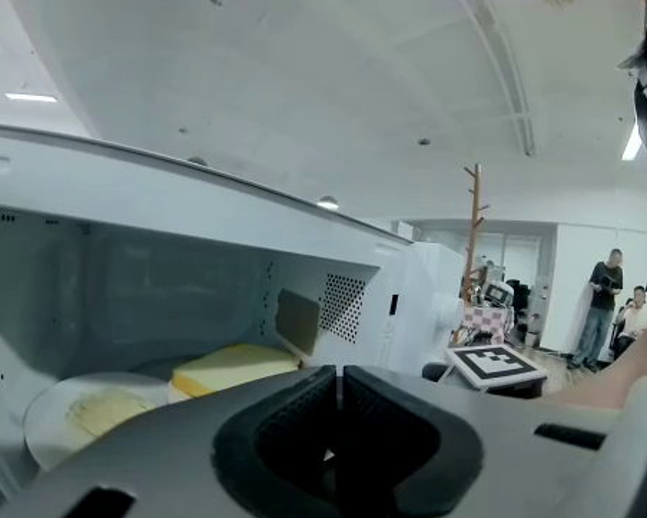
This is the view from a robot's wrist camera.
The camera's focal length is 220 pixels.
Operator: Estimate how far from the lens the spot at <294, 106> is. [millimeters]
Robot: 3398 millimeters
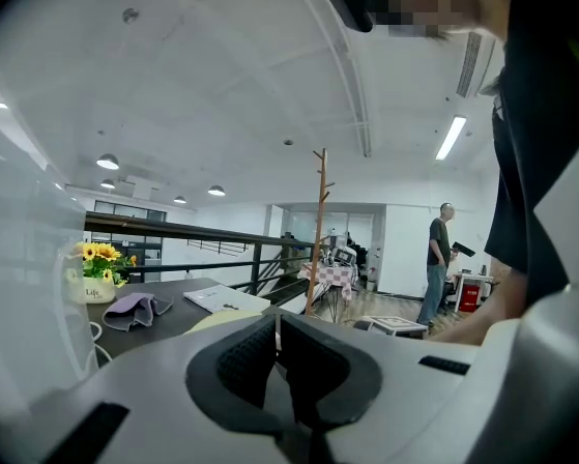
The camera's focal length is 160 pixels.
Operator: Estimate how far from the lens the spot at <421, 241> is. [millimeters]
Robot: 3102 millimeters
